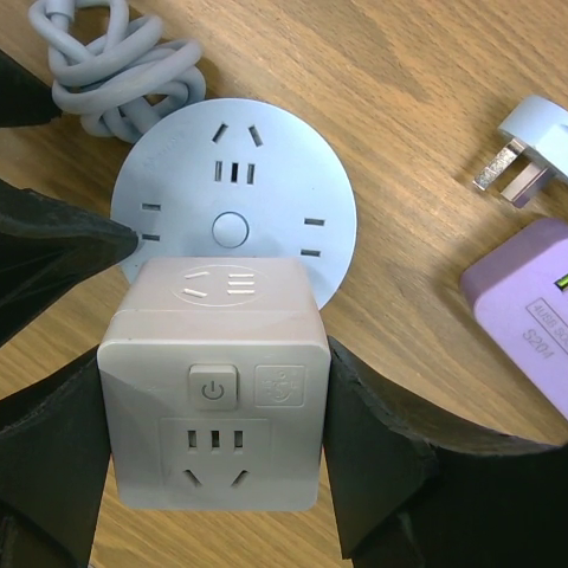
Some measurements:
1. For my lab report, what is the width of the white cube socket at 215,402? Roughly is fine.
6 cm
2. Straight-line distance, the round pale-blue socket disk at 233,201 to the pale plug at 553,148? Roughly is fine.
12 cm
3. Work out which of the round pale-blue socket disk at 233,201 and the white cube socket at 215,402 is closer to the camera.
The white cube socket
